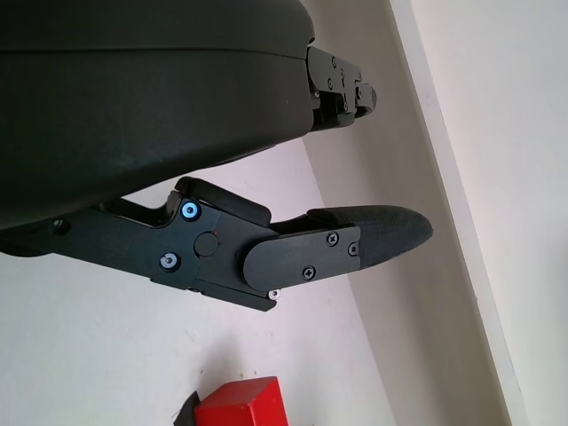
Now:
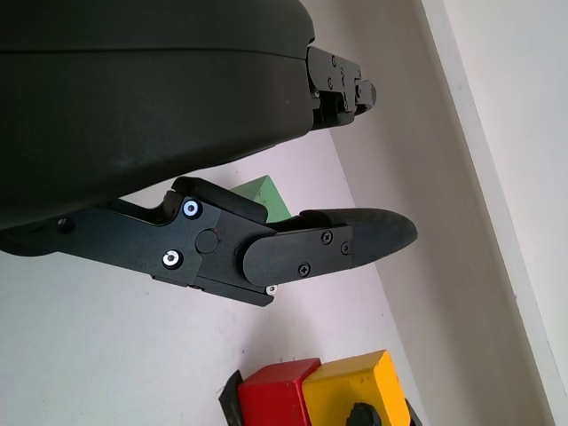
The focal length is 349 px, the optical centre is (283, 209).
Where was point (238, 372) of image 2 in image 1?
[195, 393]
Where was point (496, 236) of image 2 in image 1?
[460, 241]
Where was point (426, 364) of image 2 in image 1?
[393, 362]
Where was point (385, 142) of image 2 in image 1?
[356, 147]
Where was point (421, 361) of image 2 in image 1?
[388, 359]
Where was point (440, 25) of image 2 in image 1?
[410, 33]
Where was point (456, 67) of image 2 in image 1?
[424, 76]
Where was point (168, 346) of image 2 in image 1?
[118, 377]
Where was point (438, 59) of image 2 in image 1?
[408, 67]
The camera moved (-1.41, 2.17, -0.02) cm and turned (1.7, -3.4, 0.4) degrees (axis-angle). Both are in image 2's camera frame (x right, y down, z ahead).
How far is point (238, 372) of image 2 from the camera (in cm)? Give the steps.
Match in image 1: (195, 393)
Lens distortion: small
With the camera's turn undone = (195, 393) rotated by (-1.7, 3.4, -0.4) degrees = (217, 404)
Shift in y = 404 - 372 = 32 px
Pixels from centre = 404 - 209 = 195 px
Depth = (focal length × move down - pixels from centre × move ahead) / shift = (349 × 2.17 - 195 × (-0.02)) / 32 = (757.33 - (-3.9)) / 32 = 761.23 / 32 = 23.8 cm
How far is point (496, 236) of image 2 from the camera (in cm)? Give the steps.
Match in image 1: (460, 241)
Lens distortion: small
With the camera's turn undone = (460, 241) rotated by (-1.7, 3.4, -0.4) degrees = (488, 251)
Shift in y = 251 - 236 = 15 px
Pixels from centre = 251 - 209 = 42 px
Depth = (focal length × move down - pixels from centre × move ahead) / shift = (349 × 2.17 - 42 × (-0.02)) / 15 = (757.33 - (-0.84)) / 15 = 758.17 / 15 = 50.5 cm
